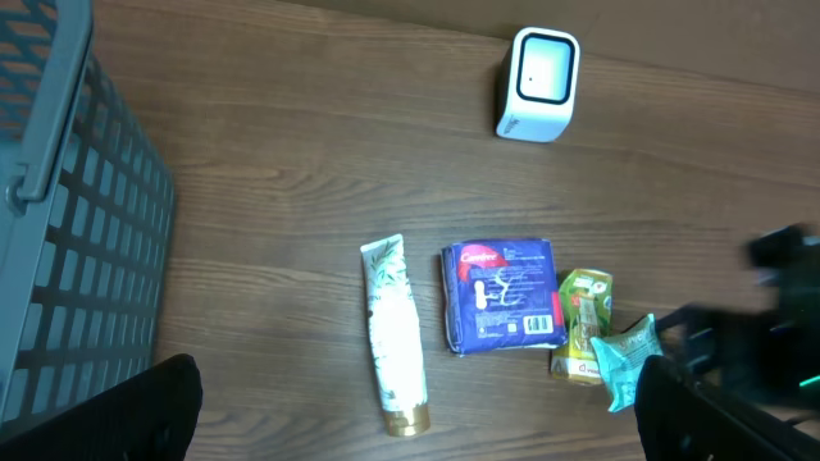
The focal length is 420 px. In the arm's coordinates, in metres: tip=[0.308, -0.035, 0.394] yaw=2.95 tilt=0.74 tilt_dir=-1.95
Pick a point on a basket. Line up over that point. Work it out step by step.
Basket: at (86, 206)
Going straight down, the gripper lands at: (351, 352)
Offset right in the picture ≈ -0.192 m
Offset up in the picture ≈ 0.097 m
Picture right, in the arm's axes = (cos(yaw), sin(yaw)) = (cos(2.95), sin(2.95)) = (-0.982, 0.190)
Picture up, in the arm's axes = (-sin(yaw), cos(yaw)) = (-0.190, -0.982)
Move = offset right · picture right + offset up · picture up = -0.192 · (-0.982, 0.190) + 0.097 · (-0.190, -0.982) = (0.170, -0.132) m
New position = tip + move = (0.308, -0.035) + (0.170, -0.132) = (0.478, -0.167) m
Distance to move = √(0.170² + (-0.132)²) = 0.215 m
Already lined up (within 0.02 m)? 0.215 ≥ 0.02, so no
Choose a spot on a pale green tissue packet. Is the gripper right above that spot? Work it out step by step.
Pale green tissue packet: at (624, 350)
Going straight down, the gripper lands at: (351, 352)
Offset right in the picture ≈ 0.297 m
Offset up in the picture ≈ 0.003 m
Picture right, in the arm's axes = (cos(yaw), sin(yaw)) = (cos(2.95), sin(2.95)) = (-0.982, 0.190)
Picture up, in the arm's axes = (-sin(yaw), cos(yaw)) = (-0.190, -0.982)
Move = offset right · picture right + offset up · picture up = 0.297 · (-0.982, 0.190) + 0.003 · (-0.190, -0.982) = (-0.292, 0.053) m
New position = tip + move = (0.308, -0.035) + (-0.292, 0.053) = (0.016, 0.018) m
Distance to move = √((-0.292)² + 0.053²) = 0.297 m
Lined up (within 0.02 m)? 0.297 ≥ 0.02, so no
